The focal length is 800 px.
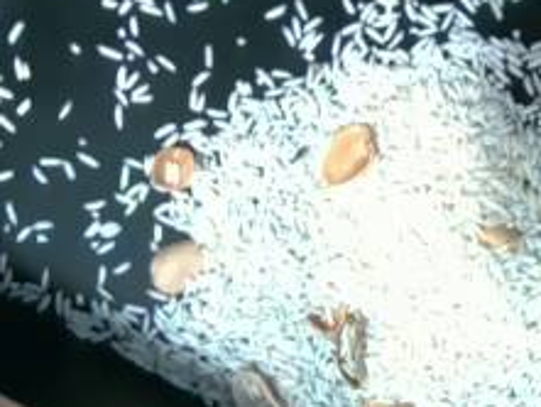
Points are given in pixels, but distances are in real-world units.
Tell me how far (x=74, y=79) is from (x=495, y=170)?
130 millimetres

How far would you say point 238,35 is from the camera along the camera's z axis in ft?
0.831

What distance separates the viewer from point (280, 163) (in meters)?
0.249

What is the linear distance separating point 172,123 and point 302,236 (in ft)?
0.169

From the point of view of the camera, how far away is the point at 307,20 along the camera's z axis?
24.8 cm

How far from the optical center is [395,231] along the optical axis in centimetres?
23.9

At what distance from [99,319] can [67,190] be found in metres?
0.041

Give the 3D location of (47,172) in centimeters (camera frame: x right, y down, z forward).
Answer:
(-6.5, -0.8, 26.8)

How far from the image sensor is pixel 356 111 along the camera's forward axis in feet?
0.799

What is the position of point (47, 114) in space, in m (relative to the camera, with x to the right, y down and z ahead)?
(-0.064, -0.026, 0.268)

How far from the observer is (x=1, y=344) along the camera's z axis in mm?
249

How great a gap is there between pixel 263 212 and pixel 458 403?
83 mm

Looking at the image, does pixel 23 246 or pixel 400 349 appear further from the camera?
pixel 23 246

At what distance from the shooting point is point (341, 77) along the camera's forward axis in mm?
245

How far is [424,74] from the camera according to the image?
23.9cm

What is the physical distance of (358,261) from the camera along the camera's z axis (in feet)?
0.795

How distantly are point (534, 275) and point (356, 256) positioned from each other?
55 mm

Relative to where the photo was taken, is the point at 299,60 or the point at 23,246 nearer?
the point at 299,60

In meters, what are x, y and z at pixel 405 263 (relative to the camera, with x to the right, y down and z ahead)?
(0.041, 0.018, 0.239)

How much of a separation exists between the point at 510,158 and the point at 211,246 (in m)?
0.095
